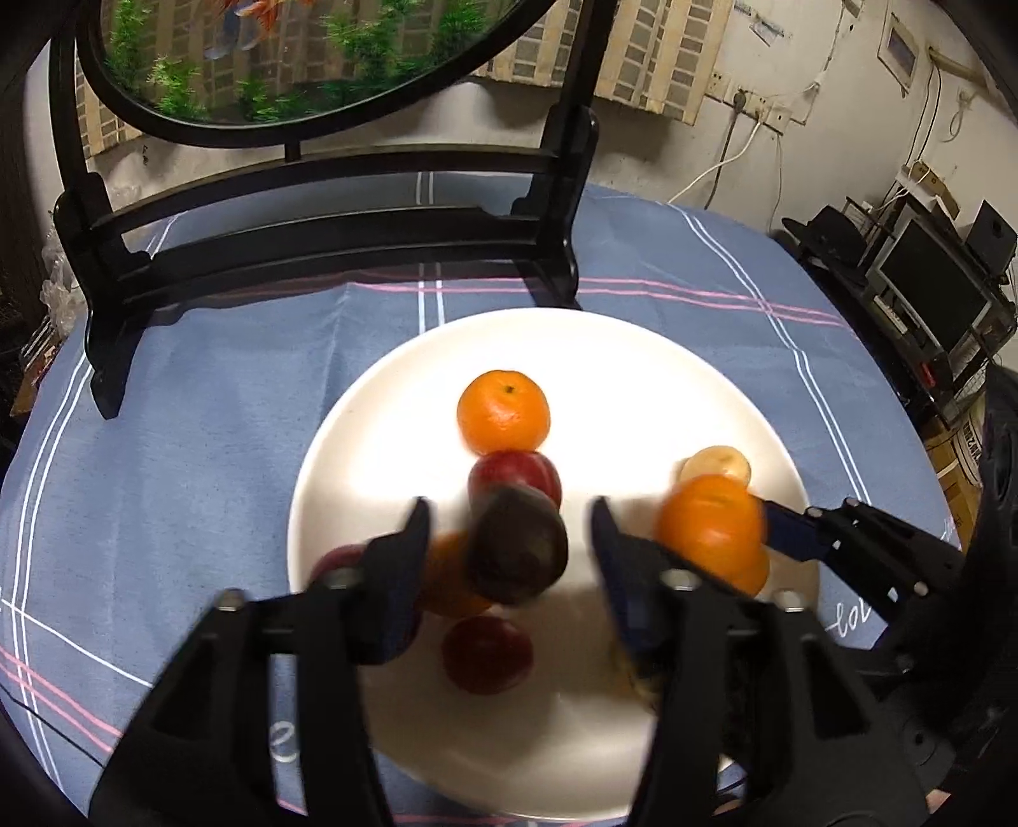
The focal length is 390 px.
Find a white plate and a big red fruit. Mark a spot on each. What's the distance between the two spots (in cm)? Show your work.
White plate: at (616, 375), depth ~ 22.5 cm
Big red fruit: at (532, 469), depth ~ 15.2 cm
Offset in the image plane ~ 7.0 cm
Depth offset = 22.5 - 15.2 = 7.3 cm
Distance = sqrt(offset in the image plane**2 + depth offset**2) = sqrt(7.0**2 + 7.3**2) = 10.1 cm
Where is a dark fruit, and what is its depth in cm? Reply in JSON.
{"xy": [485, 653], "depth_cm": 11.5}
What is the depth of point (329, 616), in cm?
6.3
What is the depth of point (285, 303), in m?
0.243
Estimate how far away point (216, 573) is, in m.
0.129
